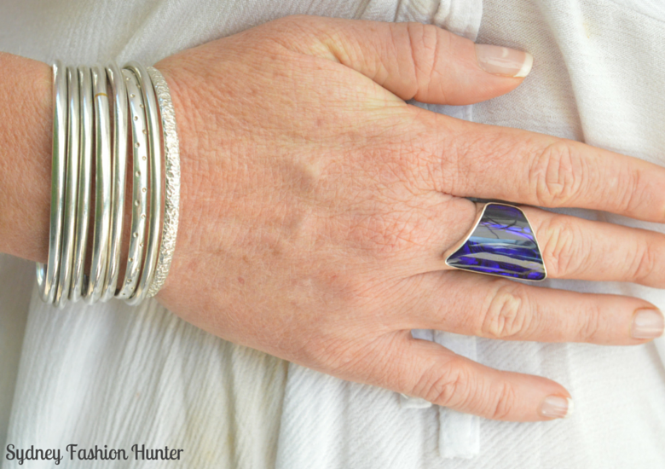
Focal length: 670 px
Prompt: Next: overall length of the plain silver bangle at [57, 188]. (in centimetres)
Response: 6.3 centimetres

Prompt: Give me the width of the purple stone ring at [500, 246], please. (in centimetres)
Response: 2.3 centimetres

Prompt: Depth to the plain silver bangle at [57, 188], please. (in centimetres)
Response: 17.3 centimetres

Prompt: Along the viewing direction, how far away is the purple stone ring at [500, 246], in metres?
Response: 0.189 metres

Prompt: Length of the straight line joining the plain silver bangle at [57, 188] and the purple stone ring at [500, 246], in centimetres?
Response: 12.0 centimetres

